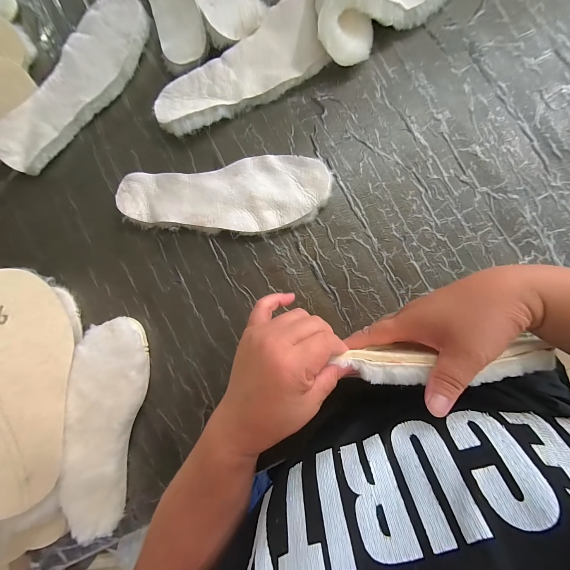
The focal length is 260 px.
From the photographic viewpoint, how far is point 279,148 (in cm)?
33.9

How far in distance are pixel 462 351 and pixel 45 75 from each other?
62.0 cm

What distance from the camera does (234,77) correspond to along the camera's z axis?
33.4 cm

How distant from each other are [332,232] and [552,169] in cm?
24.8

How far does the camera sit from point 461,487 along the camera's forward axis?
0.16 metres

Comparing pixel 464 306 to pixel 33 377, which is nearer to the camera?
pixel 464 306

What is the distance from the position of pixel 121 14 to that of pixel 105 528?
2.181 ft

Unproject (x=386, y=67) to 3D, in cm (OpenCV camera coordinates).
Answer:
(12.3, -26.5, 32.0)

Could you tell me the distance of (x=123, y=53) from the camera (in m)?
0.35

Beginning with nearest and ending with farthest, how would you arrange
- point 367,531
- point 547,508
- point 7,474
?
point 547,508, point 367,531, point 7,474

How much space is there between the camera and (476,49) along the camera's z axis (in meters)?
0.30

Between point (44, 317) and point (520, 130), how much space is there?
0.61 m

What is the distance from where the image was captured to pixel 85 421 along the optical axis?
0.33 m

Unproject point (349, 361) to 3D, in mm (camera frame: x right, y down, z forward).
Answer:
(55, 66, 224)

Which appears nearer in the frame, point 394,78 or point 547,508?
point 547,508

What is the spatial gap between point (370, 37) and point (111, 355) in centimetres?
49.9

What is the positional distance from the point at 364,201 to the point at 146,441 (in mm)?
426

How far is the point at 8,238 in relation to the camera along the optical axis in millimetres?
392

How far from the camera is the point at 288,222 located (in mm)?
322

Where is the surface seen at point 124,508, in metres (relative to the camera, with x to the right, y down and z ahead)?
(-0.212, 0.295, 0.345)

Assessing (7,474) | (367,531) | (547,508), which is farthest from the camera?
(7,474)

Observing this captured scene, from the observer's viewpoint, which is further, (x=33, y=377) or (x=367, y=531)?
(x=33, y=377)

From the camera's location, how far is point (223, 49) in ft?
1.10
